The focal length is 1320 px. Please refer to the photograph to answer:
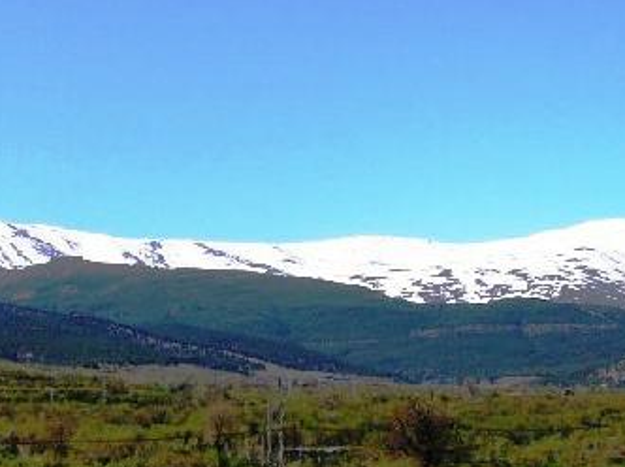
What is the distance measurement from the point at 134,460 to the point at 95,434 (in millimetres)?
12495

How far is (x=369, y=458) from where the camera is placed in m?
62.9

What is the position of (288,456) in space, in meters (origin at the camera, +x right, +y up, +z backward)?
(-1.17, -11.20, -66.04)

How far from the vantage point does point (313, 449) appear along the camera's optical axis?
67.8 meters

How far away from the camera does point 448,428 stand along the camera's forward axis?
2754 inches

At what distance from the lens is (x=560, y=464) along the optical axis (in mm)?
67296

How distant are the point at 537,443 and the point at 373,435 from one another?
12274 mm

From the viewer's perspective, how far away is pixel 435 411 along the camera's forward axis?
70446 mm

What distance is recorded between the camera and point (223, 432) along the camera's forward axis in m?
74.4

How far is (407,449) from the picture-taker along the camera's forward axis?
218 feet

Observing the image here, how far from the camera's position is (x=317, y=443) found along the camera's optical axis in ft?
242

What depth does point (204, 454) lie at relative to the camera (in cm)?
6207

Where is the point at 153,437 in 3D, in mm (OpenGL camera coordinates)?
(-8810, -11337, -72549)

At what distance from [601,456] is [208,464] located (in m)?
25.6

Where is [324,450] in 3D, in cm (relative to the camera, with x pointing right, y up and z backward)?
(63, -1113, -6749)

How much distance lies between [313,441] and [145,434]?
9.58 m
